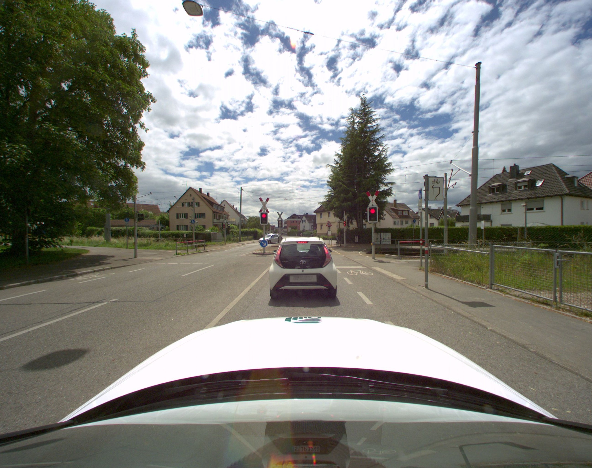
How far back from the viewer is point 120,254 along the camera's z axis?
16250 mm

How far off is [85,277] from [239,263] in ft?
20.0

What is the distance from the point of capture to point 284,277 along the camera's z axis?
201 inches

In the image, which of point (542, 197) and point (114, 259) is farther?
point (542, 197)

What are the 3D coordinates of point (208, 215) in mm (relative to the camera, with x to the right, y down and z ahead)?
(-22588, -4099, 54437)

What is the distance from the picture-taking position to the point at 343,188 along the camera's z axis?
25.5 meters

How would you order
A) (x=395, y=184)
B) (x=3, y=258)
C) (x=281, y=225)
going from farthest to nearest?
(x=281, y=225) > (x=395, y=184) > (x=3, y=258)

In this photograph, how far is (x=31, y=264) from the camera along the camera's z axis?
413 inches

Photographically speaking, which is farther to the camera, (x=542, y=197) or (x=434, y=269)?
(x=542, y=197)

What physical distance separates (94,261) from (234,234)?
3260cm

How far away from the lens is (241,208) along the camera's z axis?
4084cm

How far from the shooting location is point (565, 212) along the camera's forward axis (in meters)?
26.2

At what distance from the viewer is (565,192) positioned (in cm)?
2580

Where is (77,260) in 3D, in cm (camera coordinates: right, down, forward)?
(-1277, 156, 1269)

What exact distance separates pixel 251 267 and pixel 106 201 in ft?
35.4

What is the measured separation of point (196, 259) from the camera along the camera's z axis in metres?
14.3

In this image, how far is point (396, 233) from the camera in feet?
85.0

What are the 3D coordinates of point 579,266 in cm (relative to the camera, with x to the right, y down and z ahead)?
(911, 108, 723)

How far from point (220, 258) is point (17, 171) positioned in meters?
9.43

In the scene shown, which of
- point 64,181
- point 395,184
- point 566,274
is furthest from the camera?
point 395,184

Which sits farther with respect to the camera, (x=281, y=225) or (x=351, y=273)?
(x=281, y=225)

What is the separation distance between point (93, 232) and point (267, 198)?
51.6m

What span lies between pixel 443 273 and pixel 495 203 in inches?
1359
